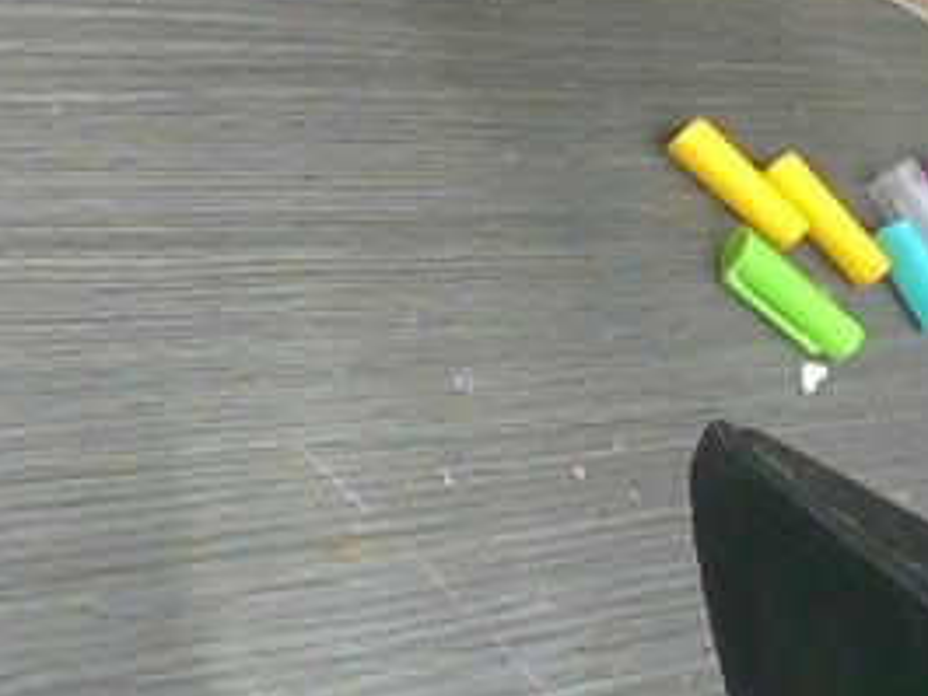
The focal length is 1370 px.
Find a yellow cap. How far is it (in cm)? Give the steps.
Location: (705, 152)
Endpoints: (681, 130), (793, 241)
Size in pixels = √((793 − 681)² + (241 − 130)²) = 158 px
True size ≈ 4.1 cm
Distance from the camera = focal length × true size / size in pixels = 1370 × 4.1 / 158 = 35.6 cm
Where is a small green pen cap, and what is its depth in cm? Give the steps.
Location: (761, 274)
Endpoints: (725, 247), (852, 352)
Size in pixels = √((852 − 725)² + (352 − 247)²) = 165 px
True size ≈ 4.2 cm
Distance from the camera = focal length × true size / size in pixels = 1370 × 4.2 / 165 = 34.9 cm
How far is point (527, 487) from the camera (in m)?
0.296
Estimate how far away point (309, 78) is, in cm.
31.3
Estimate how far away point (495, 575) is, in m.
0.285
